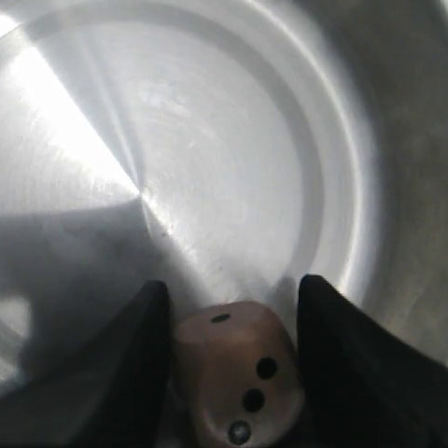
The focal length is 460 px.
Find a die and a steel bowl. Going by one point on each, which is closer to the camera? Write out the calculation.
Die: pixel (239, 374), depth ≈ 10.5 cm
Steel bowl: pixel (384, 187), depth ≈ 14.1 cm
Depths: 10.5 < 14.1
Answer: die
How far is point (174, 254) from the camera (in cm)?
13.8
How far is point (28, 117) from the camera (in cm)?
13.1
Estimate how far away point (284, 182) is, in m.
0.146
